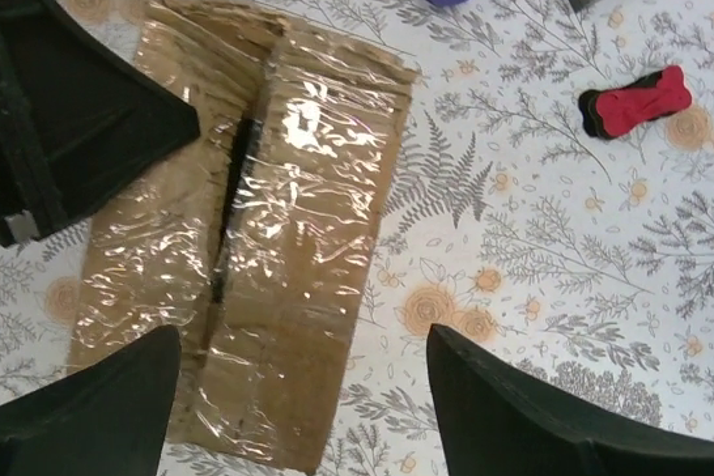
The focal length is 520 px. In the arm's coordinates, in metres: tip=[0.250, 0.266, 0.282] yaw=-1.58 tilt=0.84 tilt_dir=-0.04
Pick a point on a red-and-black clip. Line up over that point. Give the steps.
Red-and-black clip: pixel (636, 101)
Going straight down, the gripper lands at: (301, 318)
Error right in the picture ≈ 0.264 m
Error up in the picture ≈ 0.144 m
Picture right, in the arm's axes = (cos(yaw), sin(yaw)) = (cos(-1.58), sin(-1.58)) = (-0.009, -1.000)
Picture up, in the arm's axes = (-sin(yaw), cos(yaw)) = (1.000, -0.009)
Move = error right · picture right + error up · picture up = 0.264 · (-0.009, -1.000) + 0.144 · (1.000, -0.009) = (0.142, -0.265) m
New position = tip + move = (0.250, 0.266) + (0.142, -0.265) = (0.392, 0.001) m
Length of the move = √(0.142² + (-0.265)²) = 0.301 m
Lined up before moving (within 0.02 m)? 0.301 ≥ 0.02, so no
